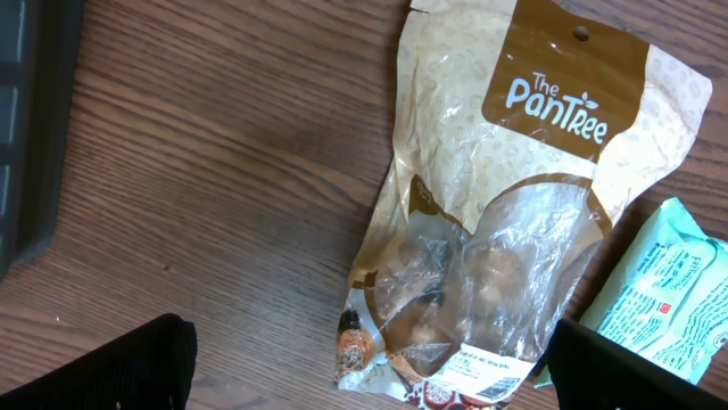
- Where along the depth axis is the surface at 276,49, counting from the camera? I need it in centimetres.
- It's roughly 19.6 cm from the lens.
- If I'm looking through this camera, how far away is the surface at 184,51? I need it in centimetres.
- 19.9 cm, roughly.
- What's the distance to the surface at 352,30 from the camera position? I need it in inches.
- Depth: 7.5 in.
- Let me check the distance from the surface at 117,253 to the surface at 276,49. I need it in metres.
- Approximately 0.160 m.
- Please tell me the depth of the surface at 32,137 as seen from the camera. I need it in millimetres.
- 178 mm or so.
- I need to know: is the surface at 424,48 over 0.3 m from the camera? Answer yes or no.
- no
